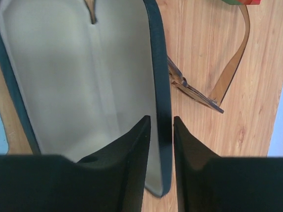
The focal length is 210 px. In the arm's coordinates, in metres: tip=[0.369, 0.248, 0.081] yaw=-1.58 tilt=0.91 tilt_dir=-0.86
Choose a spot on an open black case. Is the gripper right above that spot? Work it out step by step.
Open black case: pixel (76, 75)
Going straight down, the gripper lands at: (119, 100)
Offset right in the image: about -0.034 m
Offset up in the image: about 0.029 m
Image right, in the arm's axes = (cos(yaw), sin(yaw)) = (cos(-1.58), sin(-1.58)) = (-0.009, -1.000)
Image up, in the arm's axes = (-sin(yaw), cos(yaw)) = (1.000, -0.009)
Move = offset right * image right + offset up * image up = -0.034 * (-0.009, -1.000) + 0.029 * (1.000, -0.009) = (0.029, 0.034) m
Goal = tip + move = (0.369, 0.248) + (0.029, 0.034) = (0.398, 0.282) m
Length of the move = sqrt(0.029^2 + 0.034^2) = 0.045 m
Lined up (within 0.02 m)? 0.045 >= 0.02, so no
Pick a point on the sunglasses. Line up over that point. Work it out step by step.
Sunglasses: pixel (231, 64)
Going straight down, the gripper lands at: (119, 100)
Offset right in the image: about 0.180 m
Offset up in the image: about 0.009 m
Image right, in the arm's axes = (cos(yaw), sin(yaw)) = (cos(-1.58), sin(-1.58)) = (-0.009, -1.000)
Image up, in the arm's axes = (-sin(yaw), cos(yaw)) = (1.000, -0.009)
Move = offset right * image right + offset up * image up = 0.180 * (-0.009, -1.000) + 0.009 * (1.000, -0.009) = (0.007, -0.180) m
Goal = tip + move = (0.369, 0.248) + (0.007, -0.180) = (0.376, 0.068) m
Length of the move = sqrt(0.007^2 + (-0.180)^2) = 0.180 m
Lined up to begin with (within 0.02 m)? 0.180 >= 0.02, so no
